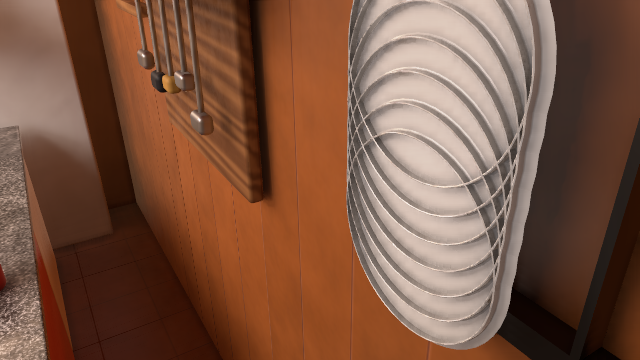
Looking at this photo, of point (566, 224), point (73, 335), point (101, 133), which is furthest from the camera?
point (101, 133)

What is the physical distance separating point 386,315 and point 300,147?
382 mm

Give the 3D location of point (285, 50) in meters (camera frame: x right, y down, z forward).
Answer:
(-0.069, -0.261, 0.973)

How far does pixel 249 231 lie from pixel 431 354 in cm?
79.0

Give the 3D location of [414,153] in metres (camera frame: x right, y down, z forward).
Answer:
(0.106, -0.030, 0.541)

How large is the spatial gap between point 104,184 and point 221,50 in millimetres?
2756

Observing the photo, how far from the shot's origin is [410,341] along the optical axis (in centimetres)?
83.5

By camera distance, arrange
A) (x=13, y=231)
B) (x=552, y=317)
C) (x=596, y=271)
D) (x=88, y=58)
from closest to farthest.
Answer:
(x=596, y=271)
(x=552, y=317)
(x=13, y=231)
(x=88, y=58)

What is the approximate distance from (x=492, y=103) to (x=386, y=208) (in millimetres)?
221

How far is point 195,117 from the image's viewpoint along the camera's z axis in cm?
116.0

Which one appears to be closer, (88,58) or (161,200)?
(161,200)

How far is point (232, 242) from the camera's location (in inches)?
65.04

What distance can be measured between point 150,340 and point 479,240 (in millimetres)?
2285

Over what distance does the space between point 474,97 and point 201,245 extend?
5.905ft

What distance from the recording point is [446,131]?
1.606ft

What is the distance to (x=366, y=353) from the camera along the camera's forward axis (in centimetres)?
98.9

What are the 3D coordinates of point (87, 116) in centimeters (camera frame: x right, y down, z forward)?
(-157.5, -43.0, 327.2)

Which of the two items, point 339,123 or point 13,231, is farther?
point 13,231

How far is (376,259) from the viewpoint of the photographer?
66.7cm

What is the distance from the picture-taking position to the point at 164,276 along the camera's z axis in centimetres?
286.1

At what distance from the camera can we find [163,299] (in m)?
2.677

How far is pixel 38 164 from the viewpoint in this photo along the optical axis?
2.875 meters

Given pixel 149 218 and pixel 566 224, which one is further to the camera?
pixel 149 218
